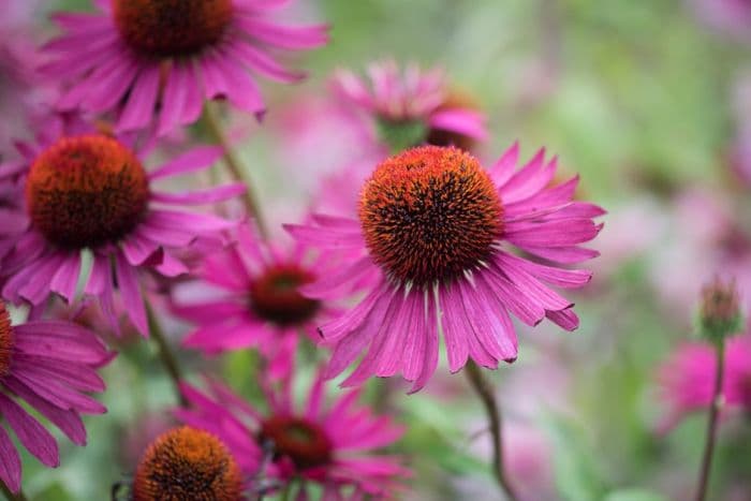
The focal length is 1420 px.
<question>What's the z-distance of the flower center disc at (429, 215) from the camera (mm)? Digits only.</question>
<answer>366</answer>
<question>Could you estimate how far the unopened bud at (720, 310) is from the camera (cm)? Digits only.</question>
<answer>40.7</answer>
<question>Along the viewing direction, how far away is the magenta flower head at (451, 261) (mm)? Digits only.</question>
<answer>367</answer>
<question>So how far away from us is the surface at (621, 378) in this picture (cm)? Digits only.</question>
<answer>57.5</answer>
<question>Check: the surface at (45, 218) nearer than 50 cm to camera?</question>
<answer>yes</answer>
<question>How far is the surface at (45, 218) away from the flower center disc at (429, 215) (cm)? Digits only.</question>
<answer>10.8</answer>
